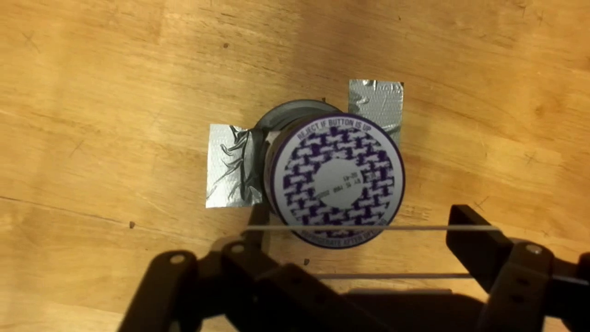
Given pixel <86, 248> and pixel <357, 219>, the farther one from the lens is pixel <86, 248>.
The real-world distance between the elastic located at <372, 227> and the lid located at <339, 179> is approximately 1.1 in.
The depth at pixel <253, 98> is 11.1 in.
Measured point to point, pixel <221, 262> and pixel <22, 236> are 10.3 in apart.
The elastic located at <372, 227> appears at a camera distance of 6.1 in.
From where the picture was taken, the lid located at <339, 179> is about 6.0 in away.
The depth of pixel <221, 262> is 4.4 in.
